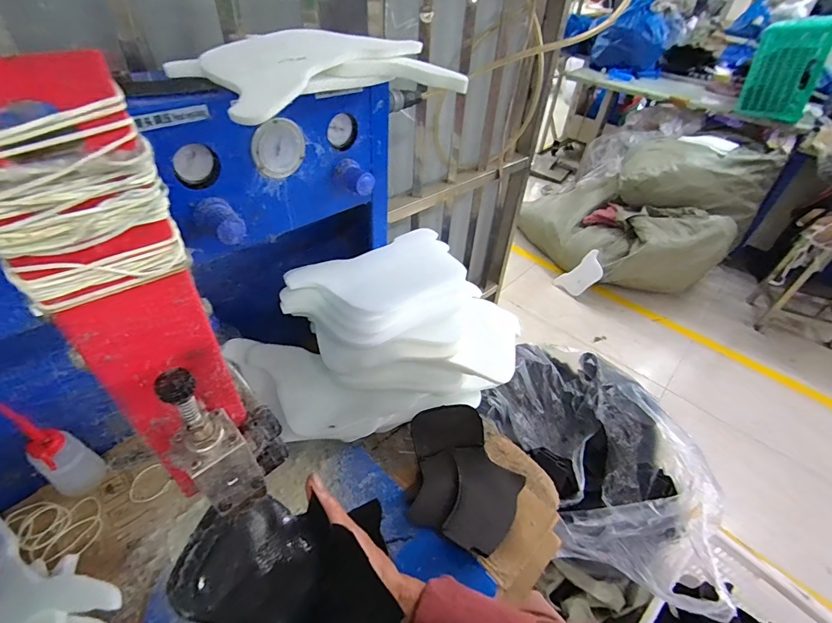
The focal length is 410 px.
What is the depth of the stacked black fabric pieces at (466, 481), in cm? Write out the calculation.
Edge pixels: (468, 405), (468, 551)
Actual size ≈ 19.6 cm
Size in pixels = 551 - 405 = 146 px
Depth = focal length × actual size / size in pixels = 410 × 19.6 / 146 = 55.0 cm
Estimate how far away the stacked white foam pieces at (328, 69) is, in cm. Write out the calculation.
Edge pixels: (164, 63), (467, 84)
Actual size ≈ 29.4 cm
Size in pixels = √((467 - 164)² + (84 - 63)²) = 304 px
Depth = focal length × actual size / size in pixels = 410 × 29.4 / 304 = 39.7 cm
